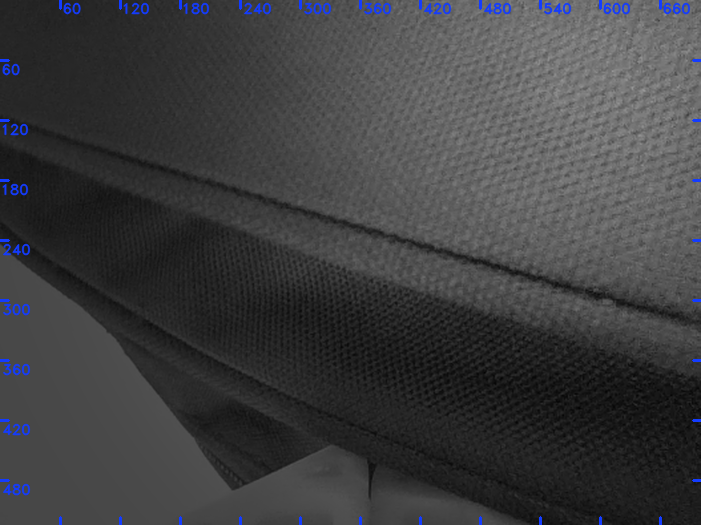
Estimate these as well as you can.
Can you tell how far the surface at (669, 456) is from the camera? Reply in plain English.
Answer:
I'd say 2.4 inches.
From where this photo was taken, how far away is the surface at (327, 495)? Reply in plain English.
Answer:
It's 2.8 inches away.
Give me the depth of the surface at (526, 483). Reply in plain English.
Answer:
Close to 2.6 inches.
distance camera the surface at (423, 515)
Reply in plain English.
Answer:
I'd estimate 2.7 inches.
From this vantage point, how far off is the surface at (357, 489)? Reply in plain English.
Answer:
2.9 inches from the camera.
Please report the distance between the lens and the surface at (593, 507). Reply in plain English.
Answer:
Estimated at 2.5 inches.
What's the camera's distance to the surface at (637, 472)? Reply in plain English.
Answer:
Around 2.5 inches.
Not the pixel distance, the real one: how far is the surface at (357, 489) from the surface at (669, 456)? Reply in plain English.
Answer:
1.6 inches or so.
